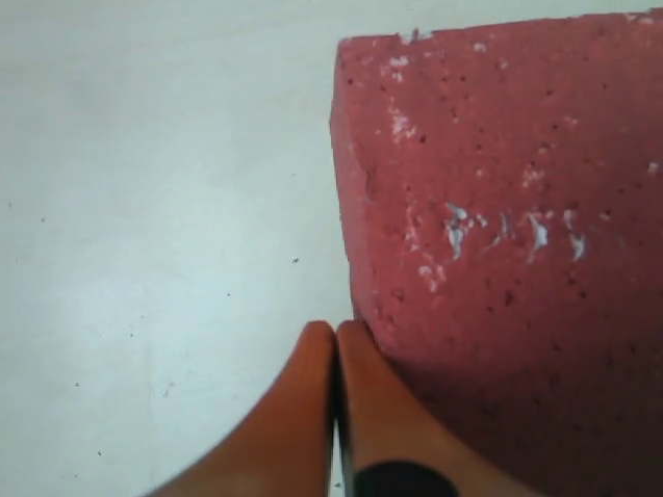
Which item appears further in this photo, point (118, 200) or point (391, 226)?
point (118, 200)

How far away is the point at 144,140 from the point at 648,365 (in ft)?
0.668

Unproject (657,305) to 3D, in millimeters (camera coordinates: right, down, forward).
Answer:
(65, 11, 104)

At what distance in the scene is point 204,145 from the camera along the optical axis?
0.225 m

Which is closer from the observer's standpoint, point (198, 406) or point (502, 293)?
point (502, 293)

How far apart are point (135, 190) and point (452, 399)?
0.173m

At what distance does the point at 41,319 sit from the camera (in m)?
0.224

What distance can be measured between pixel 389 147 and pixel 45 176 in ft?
0.605

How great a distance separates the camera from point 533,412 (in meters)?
0.104

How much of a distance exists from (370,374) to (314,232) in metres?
0.132

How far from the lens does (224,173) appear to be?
22.3cm

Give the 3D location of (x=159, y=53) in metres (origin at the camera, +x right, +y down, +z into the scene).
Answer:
(-0.078, -0.088, 0.229)

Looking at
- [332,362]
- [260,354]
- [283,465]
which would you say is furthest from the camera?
[260,354]

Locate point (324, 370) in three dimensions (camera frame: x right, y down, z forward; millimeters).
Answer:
(-1, 22, 93)

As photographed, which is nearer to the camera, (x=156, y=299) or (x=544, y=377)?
(x=544, y=377)

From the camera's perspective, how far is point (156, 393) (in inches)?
8.61

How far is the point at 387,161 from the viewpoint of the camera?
10.9 cm

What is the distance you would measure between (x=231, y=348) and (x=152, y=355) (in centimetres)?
3.4

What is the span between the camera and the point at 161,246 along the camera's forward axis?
223 mm

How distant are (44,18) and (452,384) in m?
0.244

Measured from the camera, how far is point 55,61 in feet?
0.762

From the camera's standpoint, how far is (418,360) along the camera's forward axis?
0.343ft

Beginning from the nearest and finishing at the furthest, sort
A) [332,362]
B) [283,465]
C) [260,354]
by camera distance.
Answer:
[283,465]
[332,362]
[260,354]
